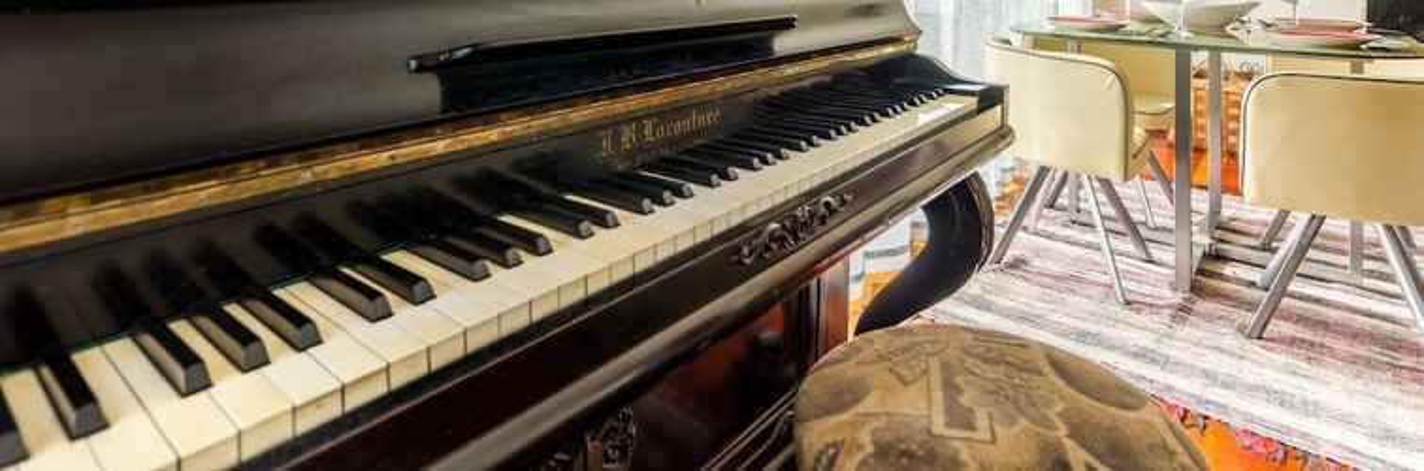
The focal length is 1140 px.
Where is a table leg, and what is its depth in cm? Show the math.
Location: (1183, 176)
Endpoints: (1181, 291), (1183, 49)
Size in pixels = √((1183 - 1181)² + (291 - 49)²) = 242 px
Actual size ≈ 70.1 cm
Distance = focal length · actual size / size in pixels = 1140 · 70.1 / 242 = 330.2 cm
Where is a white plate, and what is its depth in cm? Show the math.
Location: (1319, 23)
Endpoints: (1272, 21), (1368, 25)
Size in pixels = √((1368 - 1272)² + (25 - 21)²) = 96 px
Actual size ≈ 27.9 cm
Distance = focal length · actual size / size in pixels = 1140 · 27.9 / 96 = 331.3 cm
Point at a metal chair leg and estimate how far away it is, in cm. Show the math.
Location: (1104, 242)
Endpoints: (1085, 176), (1123, 302)
Size in pixels = √((1123 - 1085)² + (302 - 176)²) = 132 px
Actual size ≈ 38.1 cm
Distance = focal length · actual size / size in pixels = 1140 · 38.1 / 132 = 329.0 cm
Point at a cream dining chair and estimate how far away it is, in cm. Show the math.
Location: (1070, 134)
Endpoints: (1036, 51), (1125, 302)
Size in pixels = √((1125 - 1036)² + (302 - 51)²) = 266 px
Actual size ≈ 73.1 cm
Distance = focal length · actual size / size in pixels = 1140 · 73.1 / 266 = 313.3 cm
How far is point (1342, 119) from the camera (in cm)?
270.4
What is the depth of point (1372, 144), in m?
2.686
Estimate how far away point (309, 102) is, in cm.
137.2
